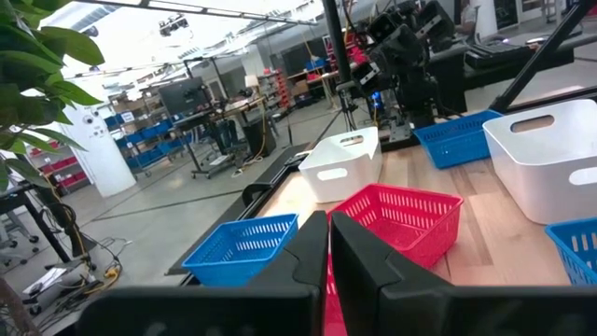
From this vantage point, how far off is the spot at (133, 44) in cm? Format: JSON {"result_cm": 454.9}
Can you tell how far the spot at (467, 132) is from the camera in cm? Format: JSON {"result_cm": 62.7}
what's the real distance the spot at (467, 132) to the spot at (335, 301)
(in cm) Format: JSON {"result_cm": 48.3}
